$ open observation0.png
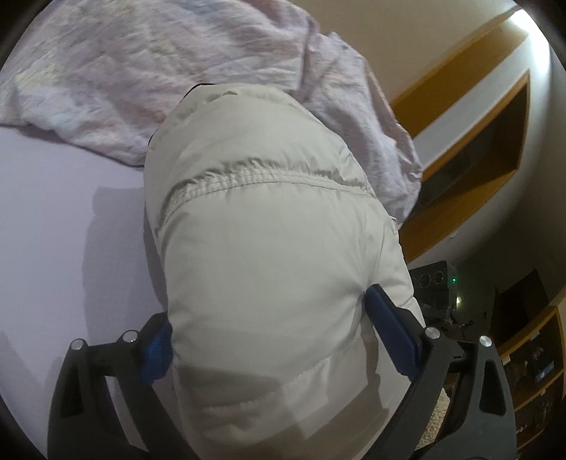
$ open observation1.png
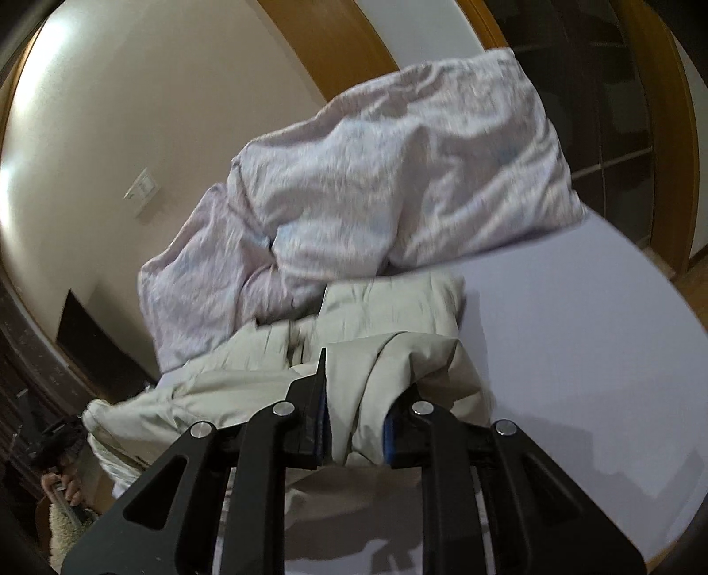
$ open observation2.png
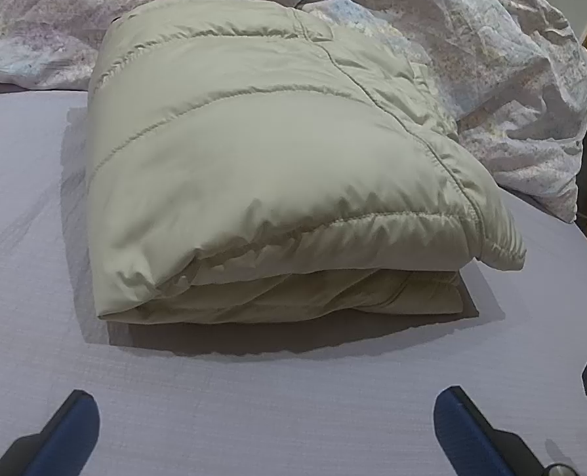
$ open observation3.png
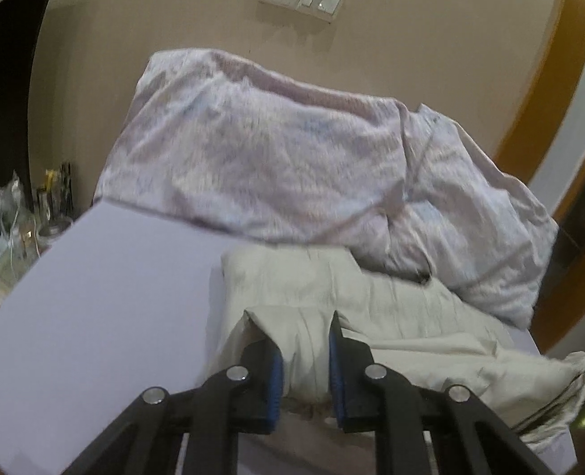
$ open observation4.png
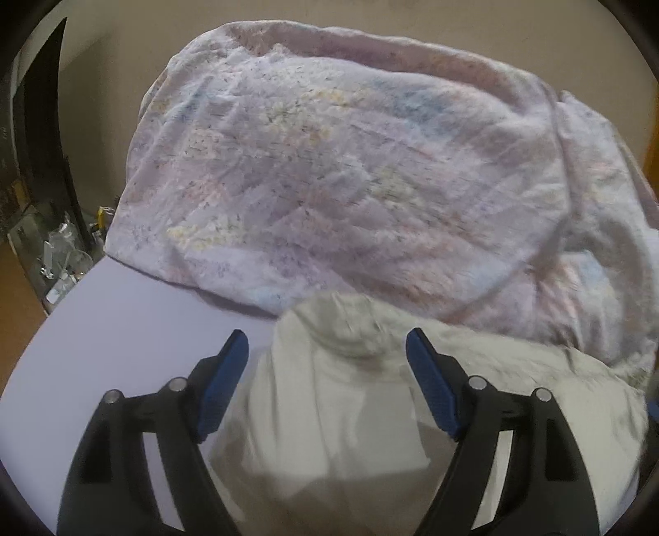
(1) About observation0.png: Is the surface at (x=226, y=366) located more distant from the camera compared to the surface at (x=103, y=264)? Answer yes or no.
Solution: no
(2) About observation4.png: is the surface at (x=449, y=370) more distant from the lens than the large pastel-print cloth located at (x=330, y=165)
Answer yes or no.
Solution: no
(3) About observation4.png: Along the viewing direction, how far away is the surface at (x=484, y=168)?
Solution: about 0.185m
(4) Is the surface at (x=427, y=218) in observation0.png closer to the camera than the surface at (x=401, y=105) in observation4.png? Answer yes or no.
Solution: no
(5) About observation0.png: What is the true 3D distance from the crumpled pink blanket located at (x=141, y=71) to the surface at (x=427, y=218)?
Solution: about 1.940m
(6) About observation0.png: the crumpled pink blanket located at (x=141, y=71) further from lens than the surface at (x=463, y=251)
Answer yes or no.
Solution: no
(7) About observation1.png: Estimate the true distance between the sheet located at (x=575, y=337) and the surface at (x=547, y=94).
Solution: about 0.864m
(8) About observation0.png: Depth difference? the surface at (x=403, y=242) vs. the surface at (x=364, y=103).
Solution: about 1.275m
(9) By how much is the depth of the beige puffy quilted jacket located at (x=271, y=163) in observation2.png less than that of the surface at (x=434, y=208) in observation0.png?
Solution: 1.304m
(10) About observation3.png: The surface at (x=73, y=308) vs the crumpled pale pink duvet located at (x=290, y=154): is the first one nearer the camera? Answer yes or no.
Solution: yes
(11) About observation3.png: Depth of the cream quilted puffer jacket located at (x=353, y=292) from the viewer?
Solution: about 0.358m
